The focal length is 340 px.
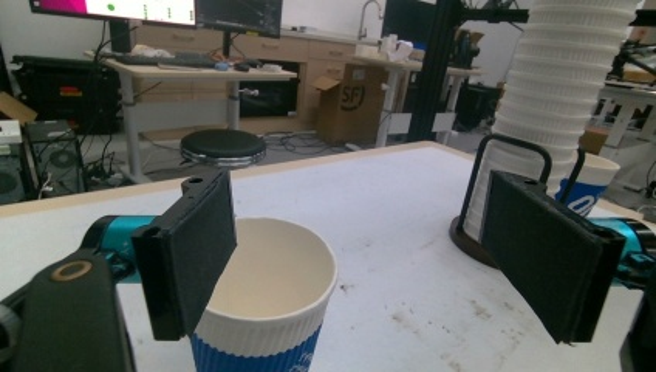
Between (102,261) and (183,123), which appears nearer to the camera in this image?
(102,261)

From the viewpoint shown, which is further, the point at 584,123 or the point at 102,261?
the point at 584,123

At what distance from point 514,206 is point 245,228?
138 millimetres

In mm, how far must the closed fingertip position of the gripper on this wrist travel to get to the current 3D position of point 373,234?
266

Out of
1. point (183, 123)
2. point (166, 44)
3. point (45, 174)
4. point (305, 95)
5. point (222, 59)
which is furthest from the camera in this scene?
point (305, 95)

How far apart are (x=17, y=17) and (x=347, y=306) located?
2845mm

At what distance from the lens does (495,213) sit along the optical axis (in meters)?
0.094

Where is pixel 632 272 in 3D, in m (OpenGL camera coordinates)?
(0.058, -0.017, -0.063)

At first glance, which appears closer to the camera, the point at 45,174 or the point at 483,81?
the point at 45,174

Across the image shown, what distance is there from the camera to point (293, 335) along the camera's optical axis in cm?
14.2

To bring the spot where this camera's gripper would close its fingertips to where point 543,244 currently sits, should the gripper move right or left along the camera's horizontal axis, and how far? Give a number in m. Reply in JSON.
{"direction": "right", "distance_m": 0.037}

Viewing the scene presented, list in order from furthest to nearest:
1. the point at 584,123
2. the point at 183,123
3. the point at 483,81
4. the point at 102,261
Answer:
the point at 483,81
the point at 183,123
the point at 584,123
the point at 102,261

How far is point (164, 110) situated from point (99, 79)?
0.743 metres

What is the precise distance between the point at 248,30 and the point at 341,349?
1.853m

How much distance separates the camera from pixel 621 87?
1.335 m

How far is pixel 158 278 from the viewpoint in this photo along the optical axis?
0.211 ft

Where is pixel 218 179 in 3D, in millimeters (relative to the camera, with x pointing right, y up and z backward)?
(-28, 1, -88)

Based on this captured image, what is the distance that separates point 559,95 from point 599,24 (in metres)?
0.058

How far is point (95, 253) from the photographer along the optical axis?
7.0 cm

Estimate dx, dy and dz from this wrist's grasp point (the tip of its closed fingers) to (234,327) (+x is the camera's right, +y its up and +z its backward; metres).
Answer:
(-0.047, -0.049, -0.018)

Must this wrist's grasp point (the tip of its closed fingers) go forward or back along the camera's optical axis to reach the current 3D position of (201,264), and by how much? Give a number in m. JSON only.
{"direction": "back", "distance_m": 0.036}

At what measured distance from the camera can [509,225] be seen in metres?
0.087

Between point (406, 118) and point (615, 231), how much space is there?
2.376 meters

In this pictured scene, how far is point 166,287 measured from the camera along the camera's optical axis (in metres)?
0.065

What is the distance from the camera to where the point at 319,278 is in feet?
0.571

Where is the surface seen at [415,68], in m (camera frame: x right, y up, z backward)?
(0.550, 0.716, -2.076)

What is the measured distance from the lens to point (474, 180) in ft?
1.173
